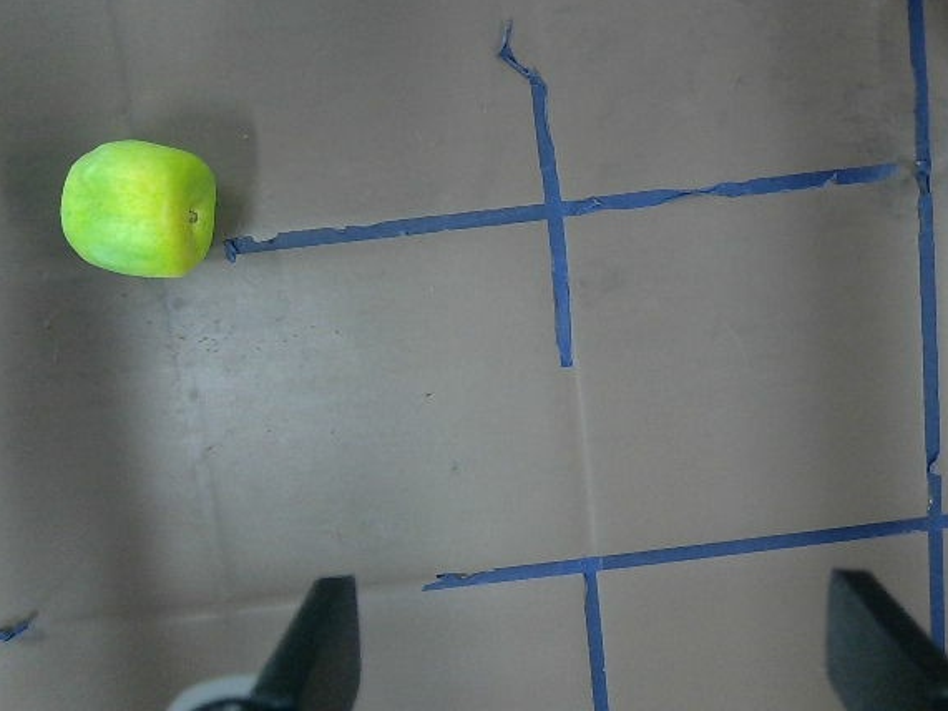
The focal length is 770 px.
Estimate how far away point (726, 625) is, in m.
0.529
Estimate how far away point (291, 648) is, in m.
0.118
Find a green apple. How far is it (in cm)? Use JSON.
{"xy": [138, 200], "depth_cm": 40.8}
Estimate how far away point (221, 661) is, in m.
0.522
